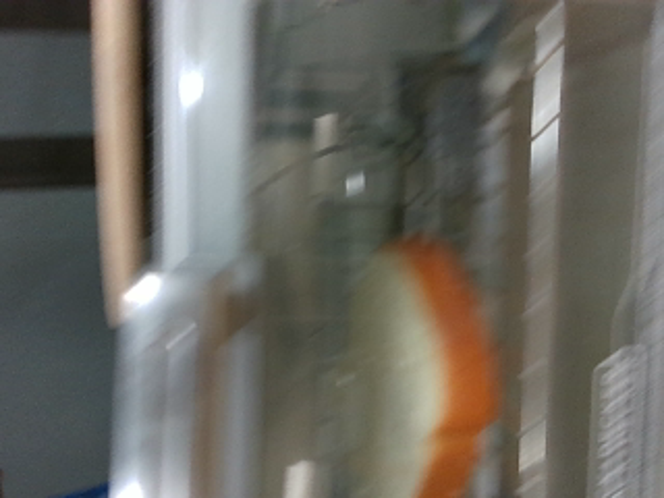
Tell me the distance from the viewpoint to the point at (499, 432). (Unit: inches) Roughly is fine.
9 inches

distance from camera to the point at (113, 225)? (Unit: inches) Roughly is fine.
10 inches

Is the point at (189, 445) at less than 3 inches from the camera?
no

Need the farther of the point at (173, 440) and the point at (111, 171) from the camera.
the point at (111, 171)

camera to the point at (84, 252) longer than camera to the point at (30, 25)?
yes

